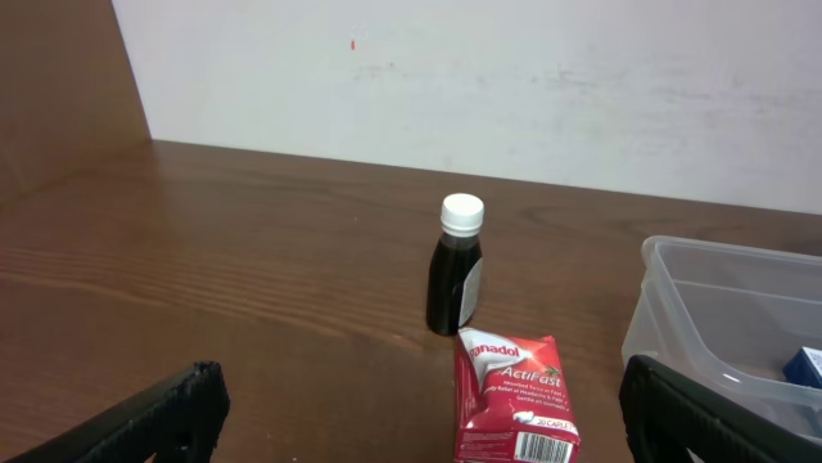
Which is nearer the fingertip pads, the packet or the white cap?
the packet

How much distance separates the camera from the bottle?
roughly 0.310 metres

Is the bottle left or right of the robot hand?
right

